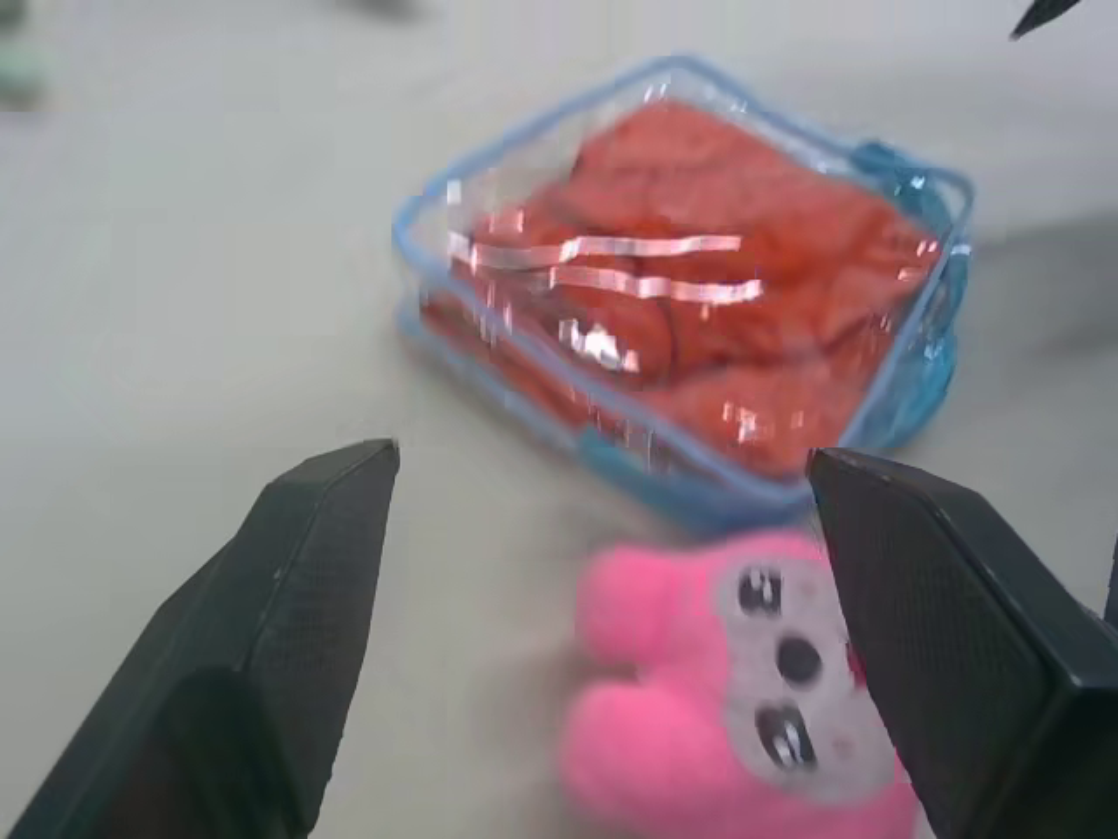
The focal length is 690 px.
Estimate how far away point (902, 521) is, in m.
0.076
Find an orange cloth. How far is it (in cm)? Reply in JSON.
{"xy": [755, 336], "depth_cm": 26.7}
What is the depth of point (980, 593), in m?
0.063
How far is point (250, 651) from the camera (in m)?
0.057
